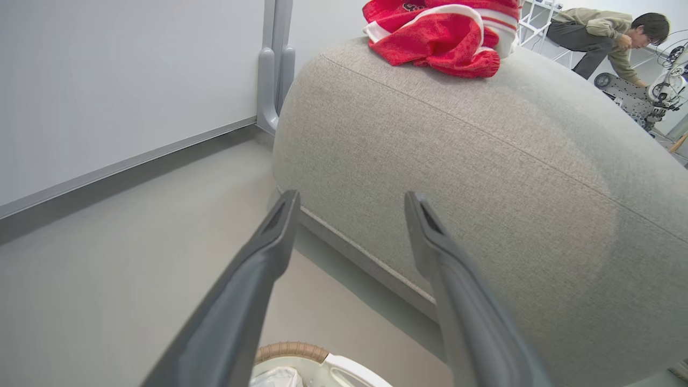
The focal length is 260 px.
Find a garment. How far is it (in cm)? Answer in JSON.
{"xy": [450, 35], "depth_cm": 27.5}
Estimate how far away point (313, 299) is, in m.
0.413
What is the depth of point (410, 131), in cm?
27.5
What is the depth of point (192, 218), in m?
0.465
